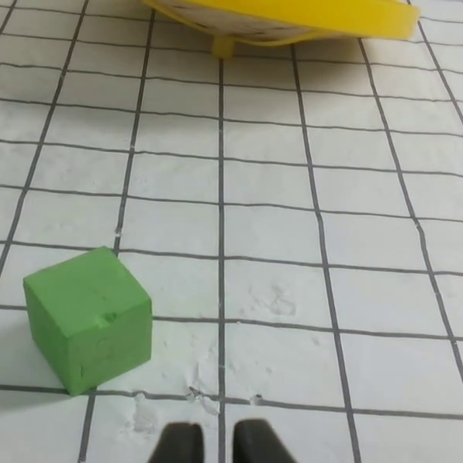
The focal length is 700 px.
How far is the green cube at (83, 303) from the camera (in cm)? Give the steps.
Actual size ≈ 4.7 cm
Edge pixels: (62, 261), (120, 375)
Size in pixels = sqrt((120 - 62)^2 + (375 - 261)^2) = 128 px
Distance = focal length * actual size / size in pixels = 700 * 4.7 / 128 = 25.7 cm
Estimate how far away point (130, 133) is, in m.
0.386
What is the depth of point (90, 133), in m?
0.383
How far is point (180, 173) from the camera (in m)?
0.363
